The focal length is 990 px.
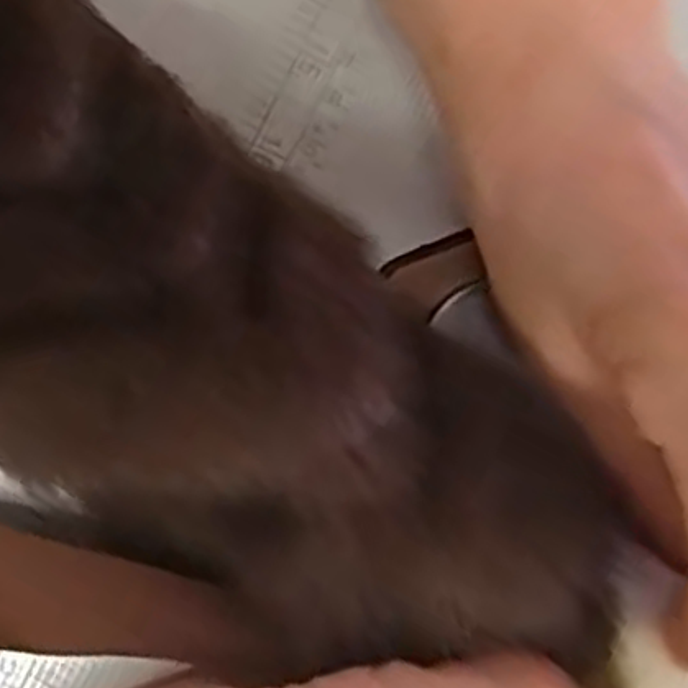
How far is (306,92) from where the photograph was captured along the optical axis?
0.228 metres

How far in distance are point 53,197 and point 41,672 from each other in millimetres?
98

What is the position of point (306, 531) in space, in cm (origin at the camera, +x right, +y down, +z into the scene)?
(-0.7, 3.1, 17.7)

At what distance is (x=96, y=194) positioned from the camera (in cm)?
19.6

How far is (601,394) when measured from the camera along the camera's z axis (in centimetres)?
19.3

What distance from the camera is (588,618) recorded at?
0.183 meters

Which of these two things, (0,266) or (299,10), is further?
(299,10)

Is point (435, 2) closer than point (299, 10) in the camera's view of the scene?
Yes

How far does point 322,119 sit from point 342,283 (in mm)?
54

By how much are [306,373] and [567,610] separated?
57 millimetres

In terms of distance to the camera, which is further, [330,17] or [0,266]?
[330,17]

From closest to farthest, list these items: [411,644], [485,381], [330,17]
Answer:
[411,644] < [485,381] < [330,17]

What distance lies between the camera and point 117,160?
7.80 inches

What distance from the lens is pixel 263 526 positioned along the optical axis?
182mm

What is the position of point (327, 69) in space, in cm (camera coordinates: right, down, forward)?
(-0.3, -6.4, 22.9)

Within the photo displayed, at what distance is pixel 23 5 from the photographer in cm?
20.4

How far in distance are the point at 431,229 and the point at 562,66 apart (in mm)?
52

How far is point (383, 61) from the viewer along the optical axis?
0.229 meters

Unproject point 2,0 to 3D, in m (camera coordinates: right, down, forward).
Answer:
(-0.075, -0.075, 0.203)

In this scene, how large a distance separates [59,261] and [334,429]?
0.064m

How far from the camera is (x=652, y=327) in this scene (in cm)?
16.8

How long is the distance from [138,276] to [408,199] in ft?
0.225

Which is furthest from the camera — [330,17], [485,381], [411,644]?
[330,17]
